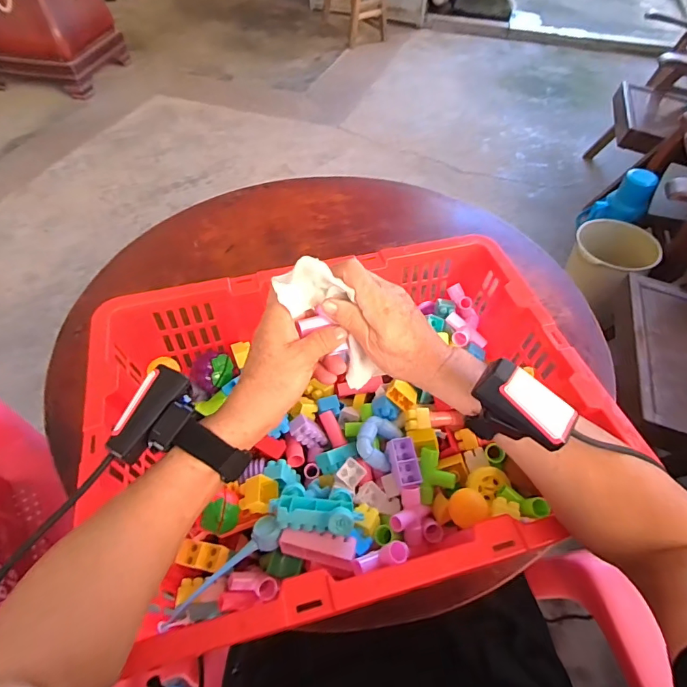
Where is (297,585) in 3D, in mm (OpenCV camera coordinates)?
(-33, 175, 320)

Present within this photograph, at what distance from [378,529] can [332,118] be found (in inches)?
79.04

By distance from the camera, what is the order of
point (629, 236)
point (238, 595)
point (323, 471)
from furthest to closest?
point (629, 236) > point (323, 471) > point (238, 595)

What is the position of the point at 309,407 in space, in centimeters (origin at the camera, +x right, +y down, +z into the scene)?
(-4.0, 7.3, 50.8)

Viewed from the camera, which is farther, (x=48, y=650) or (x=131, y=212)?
(x=131, y=212)

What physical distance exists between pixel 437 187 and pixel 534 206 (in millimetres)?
379

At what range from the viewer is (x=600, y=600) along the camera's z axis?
42.6cm

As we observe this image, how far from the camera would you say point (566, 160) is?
1.854 metres

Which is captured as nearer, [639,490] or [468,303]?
[639,490]

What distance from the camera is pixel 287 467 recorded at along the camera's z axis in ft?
1.525

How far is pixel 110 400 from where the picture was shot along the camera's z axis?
0.417 meters

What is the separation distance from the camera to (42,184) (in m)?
1.682

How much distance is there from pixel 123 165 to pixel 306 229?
54.05 inches

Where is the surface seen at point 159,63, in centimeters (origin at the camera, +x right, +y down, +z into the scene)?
(-94.9, -144.1, 227.3)

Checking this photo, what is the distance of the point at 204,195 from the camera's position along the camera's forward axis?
1.701 metres

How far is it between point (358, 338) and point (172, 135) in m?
1.983

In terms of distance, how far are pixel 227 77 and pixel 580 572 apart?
2.526 metres

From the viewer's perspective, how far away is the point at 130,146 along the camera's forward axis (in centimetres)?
188.6

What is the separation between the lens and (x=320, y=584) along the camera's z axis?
32.1cm

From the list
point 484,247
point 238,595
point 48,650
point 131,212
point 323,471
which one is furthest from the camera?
point 131,212

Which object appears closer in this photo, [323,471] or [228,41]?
[323,471]

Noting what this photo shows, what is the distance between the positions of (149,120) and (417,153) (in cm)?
122.8

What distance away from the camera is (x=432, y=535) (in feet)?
1.455
